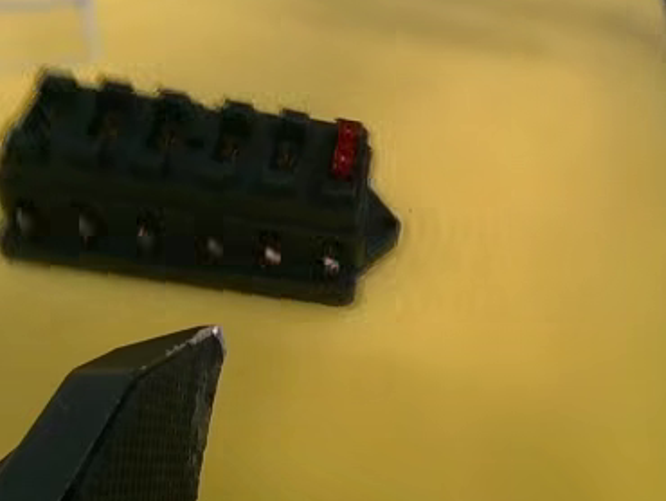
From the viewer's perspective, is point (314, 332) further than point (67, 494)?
Yes

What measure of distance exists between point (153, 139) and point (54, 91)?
0.098ft

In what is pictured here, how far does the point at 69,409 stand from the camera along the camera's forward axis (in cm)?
7.0

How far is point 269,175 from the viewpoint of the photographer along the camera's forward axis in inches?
6.93

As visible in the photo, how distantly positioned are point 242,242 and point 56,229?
0.156ft

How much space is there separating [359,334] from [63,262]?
7.9 centimetres

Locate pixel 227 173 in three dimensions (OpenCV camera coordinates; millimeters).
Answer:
(-25, -18, 176)

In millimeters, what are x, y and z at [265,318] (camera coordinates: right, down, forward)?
(-17, 18, 185)

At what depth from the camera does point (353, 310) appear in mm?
189

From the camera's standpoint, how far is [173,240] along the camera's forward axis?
18.6 centimetres

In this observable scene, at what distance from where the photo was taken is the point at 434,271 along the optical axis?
0.659 ft

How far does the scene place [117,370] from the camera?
76 millimetres

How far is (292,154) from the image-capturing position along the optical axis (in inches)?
7.35

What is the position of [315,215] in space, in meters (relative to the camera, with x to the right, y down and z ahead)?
(-0.004, -0.008, 0.177)

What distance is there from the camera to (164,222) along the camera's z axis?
0.183 meters

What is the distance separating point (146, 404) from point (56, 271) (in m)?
0.129

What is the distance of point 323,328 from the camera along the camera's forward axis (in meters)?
0.184

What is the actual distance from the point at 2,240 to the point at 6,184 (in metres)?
0.016
